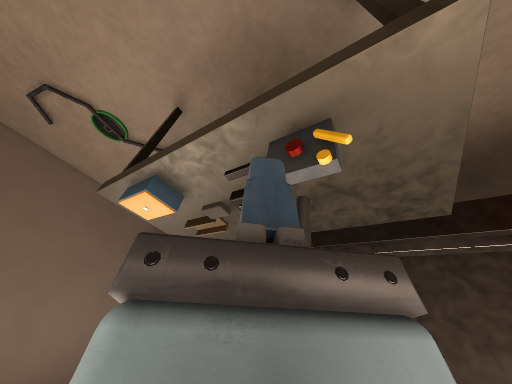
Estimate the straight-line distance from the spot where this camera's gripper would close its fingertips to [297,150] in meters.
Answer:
0.34

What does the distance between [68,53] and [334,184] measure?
6.229ft

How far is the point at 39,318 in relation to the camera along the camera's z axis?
1839 millimetres

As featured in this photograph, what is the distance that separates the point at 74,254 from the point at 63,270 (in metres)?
0.17

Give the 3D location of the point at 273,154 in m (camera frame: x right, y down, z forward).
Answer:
(0.048, -0.102, 0.525)

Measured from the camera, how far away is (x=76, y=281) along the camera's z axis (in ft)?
6.93

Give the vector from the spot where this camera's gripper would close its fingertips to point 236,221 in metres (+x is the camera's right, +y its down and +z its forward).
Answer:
(-0.104, 0.159, 0.855)

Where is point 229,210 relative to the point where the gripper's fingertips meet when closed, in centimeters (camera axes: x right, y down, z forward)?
(-12.6, 9.3, 75.4)

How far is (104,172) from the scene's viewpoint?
2311 millimetres

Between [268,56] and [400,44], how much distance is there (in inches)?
37.55

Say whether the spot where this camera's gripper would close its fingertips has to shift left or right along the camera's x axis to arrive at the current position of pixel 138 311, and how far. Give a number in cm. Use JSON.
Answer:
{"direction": "left", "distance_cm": 3.4}

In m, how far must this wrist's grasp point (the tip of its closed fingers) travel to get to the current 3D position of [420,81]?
0.49

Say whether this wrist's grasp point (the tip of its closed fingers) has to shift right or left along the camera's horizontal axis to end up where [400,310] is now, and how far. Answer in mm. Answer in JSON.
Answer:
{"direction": "right", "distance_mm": 40}

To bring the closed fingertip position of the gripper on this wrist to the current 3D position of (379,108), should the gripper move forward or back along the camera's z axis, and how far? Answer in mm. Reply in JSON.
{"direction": "forward", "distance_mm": 324}

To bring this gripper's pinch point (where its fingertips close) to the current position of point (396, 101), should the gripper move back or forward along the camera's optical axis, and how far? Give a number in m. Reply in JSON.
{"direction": "forward", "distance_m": 0.307}

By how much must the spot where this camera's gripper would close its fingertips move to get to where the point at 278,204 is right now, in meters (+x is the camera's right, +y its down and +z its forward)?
(0.006, 0.014, -0.041)

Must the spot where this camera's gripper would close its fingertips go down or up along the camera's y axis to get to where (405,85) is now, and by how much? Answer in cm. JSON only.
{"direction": "up", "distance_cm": 21.9}

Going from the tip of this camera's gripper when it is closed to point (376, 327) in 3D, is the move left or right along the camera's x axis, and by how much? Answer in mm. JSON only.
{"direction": "right", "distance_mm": 30}

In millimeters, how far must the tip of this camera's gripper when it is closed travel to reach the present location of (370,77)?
437

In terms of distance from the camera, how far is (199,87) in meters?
1.34
